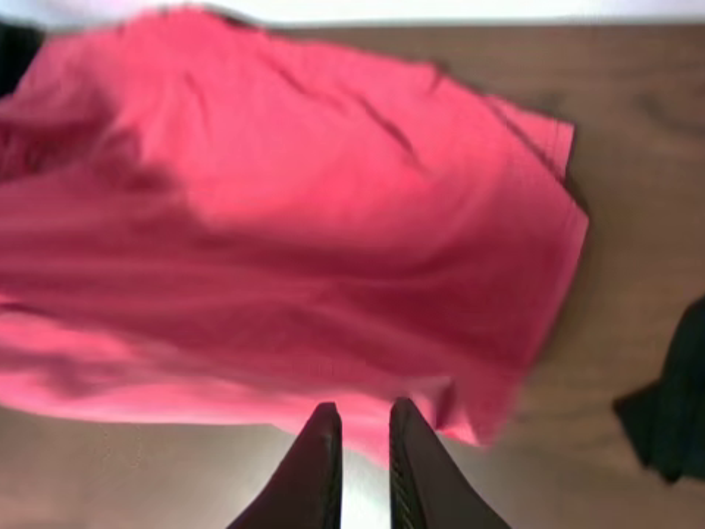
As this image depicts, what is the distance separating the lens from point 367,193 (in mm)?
422

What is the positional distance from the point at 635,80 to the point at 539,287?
0.19 m

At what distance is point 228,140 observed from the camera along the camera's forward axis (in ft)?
1.54

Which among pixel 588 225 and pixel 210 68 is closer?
pixel 588 225

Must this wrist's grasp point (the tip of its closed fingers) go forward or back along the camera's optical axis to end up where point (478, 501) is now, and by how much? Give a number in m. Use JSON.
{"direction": "back", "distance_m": 0.037}

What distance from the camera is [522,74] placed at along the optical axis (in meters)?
0.41

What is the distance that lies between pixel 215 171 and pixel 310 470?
17.27 inches

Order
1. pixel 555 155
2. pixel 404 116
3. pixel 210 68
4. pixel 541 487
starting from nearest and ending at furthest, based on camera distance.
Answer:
pixel 541 487 < pixel 555 155 < pixel 404 116 < pixel 210 68

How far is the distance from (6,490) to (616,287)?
2.040 feet

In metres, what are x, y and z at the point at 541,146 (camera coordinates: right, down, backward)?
(0.156, -0.098, -0.389)

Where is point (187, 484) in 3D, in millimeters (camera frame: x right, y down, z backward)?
(-151, 202, -439)

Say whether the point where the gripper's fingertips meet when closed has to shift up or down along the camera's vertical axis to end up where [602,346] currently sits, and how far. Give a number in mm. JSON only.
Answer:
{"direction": "down", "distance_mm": 26}

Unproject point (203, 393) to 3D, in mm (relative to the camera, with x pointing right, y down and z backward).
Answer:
(-117, 101, -377)

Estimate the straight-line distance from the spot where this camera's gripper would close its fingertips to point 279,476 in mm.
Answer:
33

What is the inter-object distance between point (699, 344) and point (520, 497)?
16.7 centimetres

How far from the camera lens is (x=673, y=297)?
0.34m

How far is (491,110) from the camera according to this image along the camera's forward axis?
404 mm

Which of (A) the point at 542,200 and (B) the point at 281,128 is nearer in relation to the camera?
(A) the point at 542,200

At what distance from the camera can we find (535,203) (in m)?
0.38

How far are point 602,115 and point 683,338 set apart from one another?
7.20 inches

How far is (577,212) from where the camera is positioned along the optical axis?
0.37 meters

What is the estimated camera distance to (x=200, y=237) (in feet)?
1.44

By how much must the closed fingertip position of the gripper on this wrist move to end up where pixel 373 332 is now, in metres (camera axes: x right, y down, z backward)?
(0.015, 0.019, -0.277)

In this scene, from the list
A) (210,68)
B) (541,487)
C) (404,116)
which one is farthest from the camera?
(210,68)

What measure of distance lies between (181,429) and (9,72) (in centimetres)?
48.7

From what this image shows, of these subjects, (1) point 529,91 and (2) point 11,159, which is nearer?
(1) point 529,91

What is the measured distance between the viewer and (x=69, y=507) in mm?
475
